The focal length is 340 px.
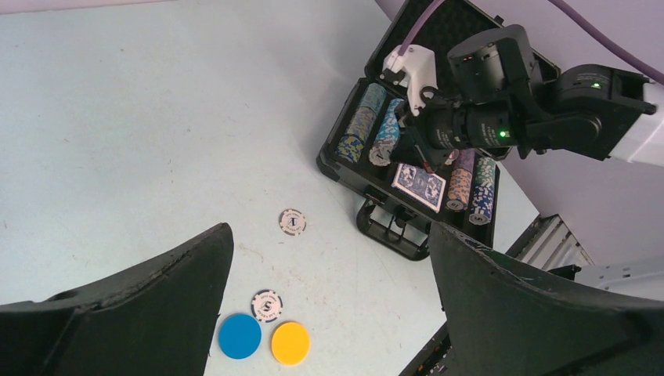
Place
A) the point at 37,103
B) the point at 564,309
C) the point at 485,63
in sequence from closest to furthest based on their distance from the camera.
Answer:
the point at 564,309
the point at 485,63
the point at 37,103

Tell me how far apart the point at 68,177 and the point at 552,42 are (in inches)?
32.72

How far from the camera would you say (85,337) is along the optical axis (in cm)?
6.0

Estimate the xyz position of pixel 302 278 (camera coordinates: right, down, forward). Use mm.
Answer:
(-43, 124, 466)

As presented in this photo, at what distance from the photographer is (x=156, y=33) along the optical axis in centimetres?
53.6

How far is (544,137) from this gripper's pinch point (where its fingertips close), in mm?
275

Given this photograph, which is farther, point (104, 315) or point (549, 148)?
point (549, 148)

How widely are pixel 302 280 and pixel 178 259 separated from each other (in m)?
0.381

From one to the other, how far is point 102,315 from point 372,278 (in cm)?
47.1

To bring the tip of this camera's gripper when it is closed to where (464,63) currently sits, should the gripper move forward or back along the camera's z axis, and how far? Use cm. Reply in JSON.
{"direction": "forward", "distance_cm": 17.3}

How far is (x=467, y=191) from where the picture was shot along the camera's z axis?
576 millimetres

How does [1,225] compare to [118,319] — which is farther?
[1,225]

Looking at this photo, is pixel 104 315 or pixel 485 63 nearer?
pixel 104 315

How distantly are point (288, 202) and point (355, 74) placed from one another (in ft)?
1.104

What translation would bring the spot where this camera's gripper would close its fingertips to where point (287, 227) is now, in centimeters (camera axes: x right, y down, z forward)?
(-6.5, 3.8, 33.9)

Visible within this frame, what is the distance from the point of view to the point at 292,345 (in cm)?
42.1

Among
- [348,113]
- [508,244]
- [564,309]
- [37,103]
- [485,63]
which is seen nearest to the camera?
[564,309]

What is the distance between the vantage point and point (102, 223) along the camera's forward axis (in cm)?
39.5

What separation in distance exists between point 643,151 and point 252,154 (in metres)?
0.455

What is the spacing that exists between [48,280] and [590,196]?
3.033 feet

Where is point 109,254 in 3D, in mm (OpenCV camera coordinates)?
(-259, 76, 385)

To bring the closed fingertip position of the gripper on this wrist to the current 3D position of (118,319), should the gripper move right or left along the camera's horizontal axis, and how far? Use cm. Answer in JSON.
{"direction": "left", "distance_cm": 4.3}

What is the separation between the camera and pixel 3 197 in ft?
1.203

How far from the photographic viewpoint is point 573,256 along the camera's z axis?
729 millimetres

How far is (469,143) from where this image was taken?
1.253 ft

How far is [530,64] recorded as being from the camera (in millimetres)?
321

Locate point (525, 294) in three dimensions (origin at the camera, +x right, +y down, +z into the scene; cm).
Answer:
(4.2, 2.3, 7.4)
